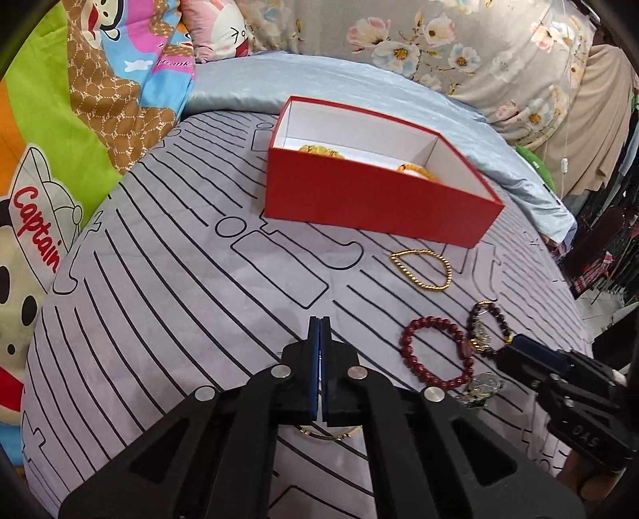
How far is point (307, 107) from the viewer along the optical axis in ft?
0.93

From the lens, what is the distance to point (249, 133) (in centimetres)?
30.5

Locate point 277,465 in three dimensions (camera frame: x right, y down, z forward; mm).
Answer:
(-23, 109, 95)

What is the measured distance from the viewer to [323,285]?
174 millimetres

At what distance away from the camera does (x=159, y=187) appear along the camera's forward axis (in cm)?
20.1

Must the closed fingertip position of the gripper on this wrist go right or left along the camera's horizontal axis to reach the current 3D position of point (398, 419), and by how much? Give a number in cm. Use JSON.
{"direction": "right", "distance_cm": 2.1}

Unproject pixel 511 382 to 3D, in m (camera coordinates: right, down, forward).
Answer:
(0.167, 0.108, 0.145)

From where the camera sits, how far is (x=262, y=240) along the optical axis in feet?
0.62

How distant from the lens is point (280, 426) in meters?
0.11

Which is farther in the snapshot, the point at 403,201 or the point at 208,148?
the point at 208,148

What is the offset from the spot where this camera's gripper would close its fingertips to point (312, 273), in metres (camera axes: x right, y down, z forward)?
(-0.005, -0.025, 0.048)

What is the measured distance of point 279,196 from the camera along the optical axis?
0.19 m

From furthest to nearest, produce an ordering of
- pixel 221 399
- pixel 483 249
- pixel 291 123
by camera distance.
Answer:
pixel 291 123
pixel 483 249
pixel 221 399

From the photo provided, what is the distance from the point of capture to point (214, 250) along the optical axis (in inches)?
6.76

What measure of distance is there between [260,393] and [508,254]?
334 mm

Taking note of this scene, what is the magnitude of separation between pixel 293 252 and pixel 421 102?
841mm

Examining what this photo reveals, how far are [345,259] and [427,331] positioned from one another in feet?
0.28

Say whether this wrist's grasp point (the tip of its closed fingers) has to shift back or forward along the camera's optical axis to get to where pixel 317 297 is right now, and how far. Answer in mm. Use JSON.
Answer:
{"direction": "forward", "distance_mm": 37}

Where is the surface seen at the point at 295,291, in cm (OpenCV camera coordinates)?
(-1.7, 2.2, 16.6)

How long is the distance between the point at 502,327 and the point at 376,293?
0.453 ft

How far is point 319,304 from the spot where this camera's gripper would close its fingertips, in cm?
3.4

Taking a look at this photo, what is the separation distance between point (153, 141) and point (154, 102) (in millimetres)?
90

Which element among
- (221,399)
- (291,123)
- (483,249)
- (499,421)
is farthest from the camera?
(291,123)

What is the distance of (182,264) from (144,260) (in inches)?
1.32

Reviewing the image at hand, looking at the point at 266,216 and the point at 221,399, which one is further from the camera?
the point at 266,216

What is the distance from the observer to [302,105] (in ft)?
0.92

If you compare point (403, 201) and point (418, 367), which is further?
point (403, 201)
